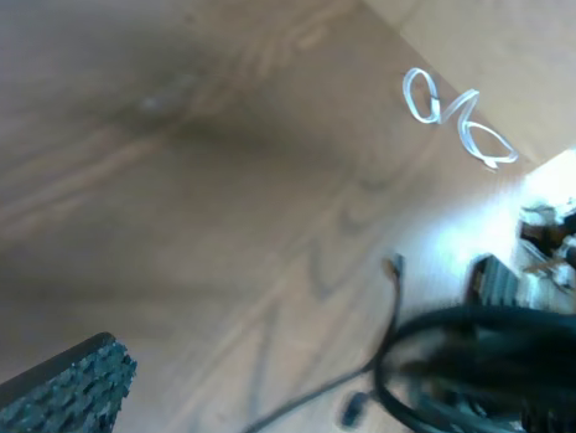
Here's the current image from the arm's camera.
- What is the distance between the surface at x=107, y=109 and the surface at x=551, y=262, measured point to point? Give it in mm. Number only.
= 2407
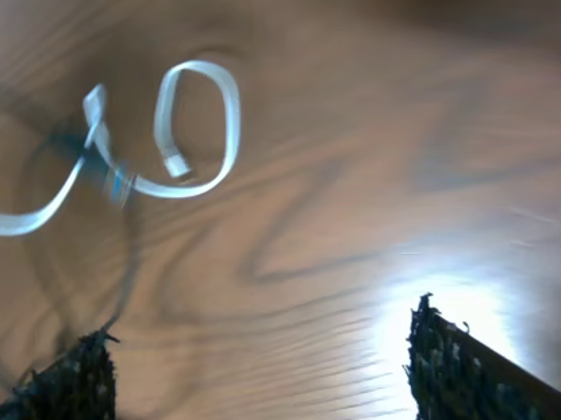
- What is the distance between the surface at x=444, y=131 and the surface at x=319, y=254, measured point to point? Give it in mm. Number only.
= 107
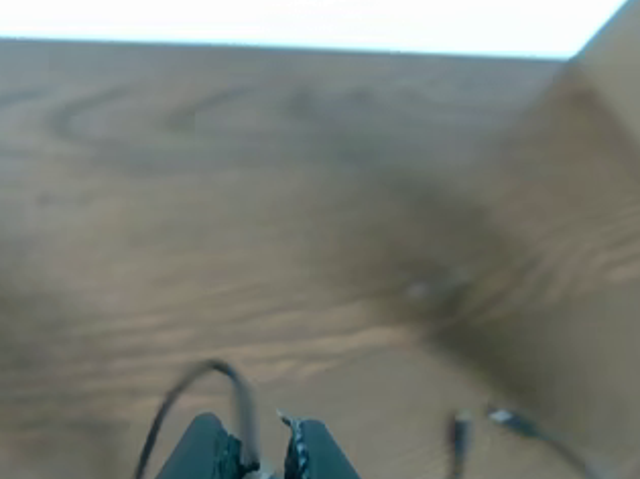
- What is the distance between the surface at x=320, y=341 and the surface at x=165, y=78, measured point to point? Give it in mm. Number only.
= 280
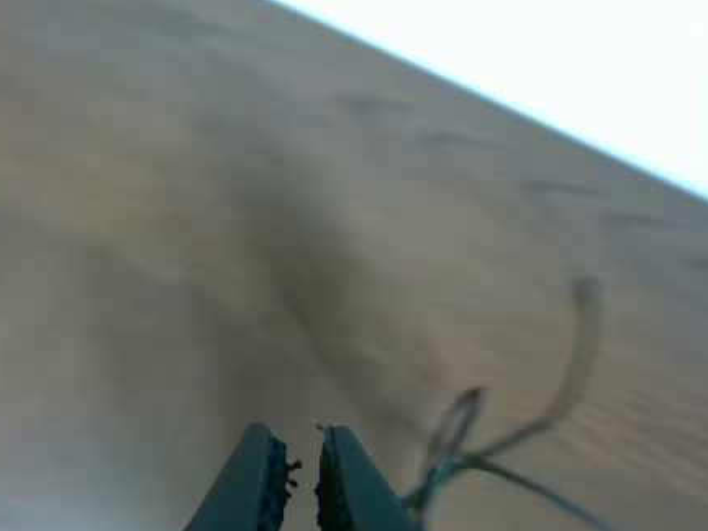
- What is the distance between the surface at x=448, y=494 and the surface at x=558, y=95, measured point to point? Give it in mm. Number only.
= 422
